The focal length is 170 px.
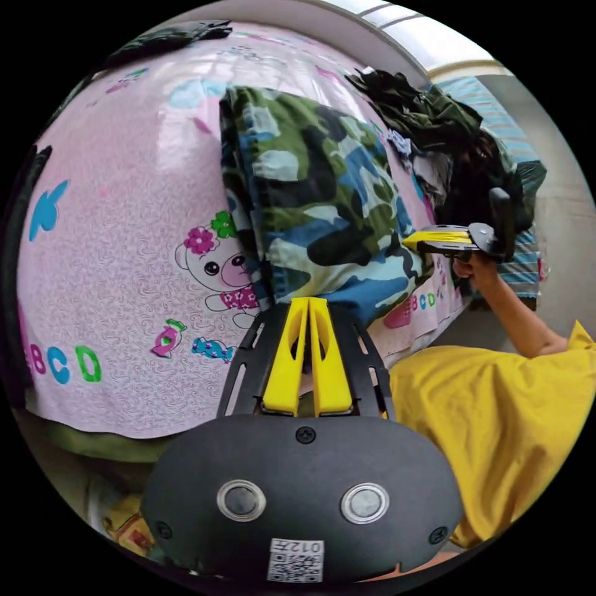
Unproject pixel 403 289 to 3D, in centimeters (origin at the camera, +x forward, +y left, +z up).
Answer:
(26.0, -17.2, 2.3)

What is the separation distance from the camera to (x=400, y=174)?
0.451 meters

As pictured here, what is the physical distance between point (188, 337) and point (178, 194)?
18.0 cm

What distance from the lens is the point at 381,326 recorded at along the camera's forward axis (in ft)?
1.160

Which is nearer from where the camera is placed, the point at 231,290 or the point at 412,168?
the point at 231,290

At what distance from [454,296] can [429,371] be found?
0.774 metres

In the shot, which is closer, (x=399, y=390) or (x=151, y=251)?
(x=151, y=251)

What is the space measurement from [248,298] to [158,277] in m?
0.113

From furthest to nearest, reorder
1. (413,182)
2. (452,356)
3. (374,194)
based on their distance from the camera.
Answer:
(413,182) → (452,356) → (374,194)

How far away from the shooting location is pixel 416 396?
26.2cm

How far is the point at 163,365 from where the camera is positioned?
0.155m

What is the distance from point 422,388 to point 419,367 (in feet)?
0.217

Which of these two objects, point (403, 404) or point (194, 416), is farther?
point (403, 404)

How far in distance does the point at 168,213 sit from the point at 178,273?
77 millimetres

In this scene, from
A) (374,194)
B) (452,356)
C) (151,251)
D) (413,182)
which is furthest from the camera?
(413,182)

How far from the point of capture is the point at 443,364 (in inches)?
11.57

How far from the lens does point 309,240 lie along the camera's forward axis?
16.8cm

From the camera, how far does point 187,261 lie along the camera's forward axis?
176 millimetres

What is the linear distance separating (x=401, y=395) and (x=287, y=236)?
35.9 centimetres

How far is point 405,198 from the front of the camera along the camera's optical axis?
454 mm

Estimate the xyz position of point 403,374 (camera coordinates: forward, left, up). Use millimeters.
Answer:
(334, -234, -160)

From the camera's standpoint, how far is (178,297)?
171 millimetres

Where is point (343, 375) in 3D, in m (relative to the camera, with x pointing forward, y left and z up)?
(0.072, -0.019, -0.032)
